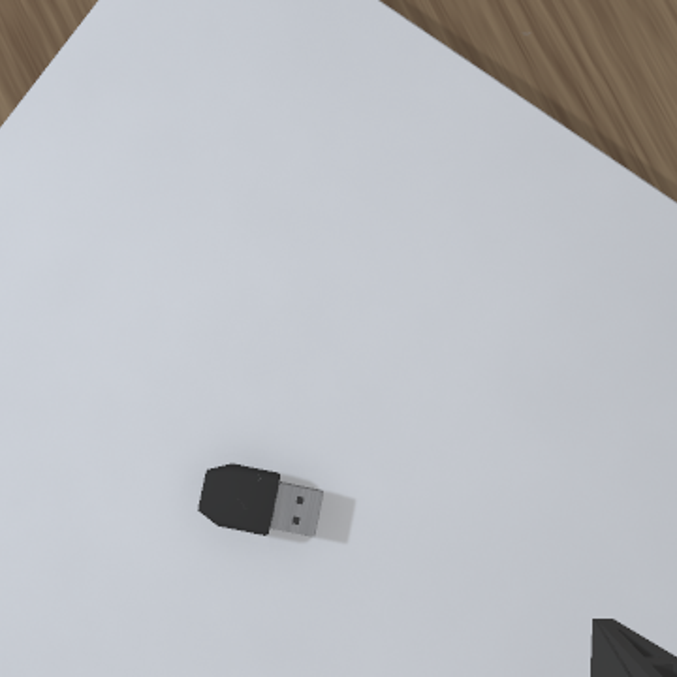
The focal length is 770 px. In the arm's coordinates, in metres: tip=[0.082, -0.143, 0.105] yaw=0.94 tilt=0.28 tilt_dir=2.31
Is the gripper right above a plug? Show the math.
Plug: pixel (258, 501)
Where the gripper would land: (283, 566)
Error right in the picture: about -0.006 m
Error up in the picture: about 0.019 m
Picture right, in the arm's axes = (cos(yaw), sin(yaw)) = (cos(0.94), sin(0.94)) = (0.590, 0.808)
Picture up, in the arm's axes = (-sin(yaw), cos(yaw)) = (-0.808, 0.590)
Move = error right * picture right + error up * picture up = -0.006 * (0.590, 0.808) + 0.019 * (-0.808, 0.590) = (-0.019, 0.006) m
Target = tip + move = (0.082, -0.143) + (-0.019, 0.006) = (0.063, -0.137) m
Distance to move = sqrt((-0.019)^2 + 0.006^2) = 0.01992 m
Lined up (within 0.02 m)? 0.01992 < 0.02, so yes
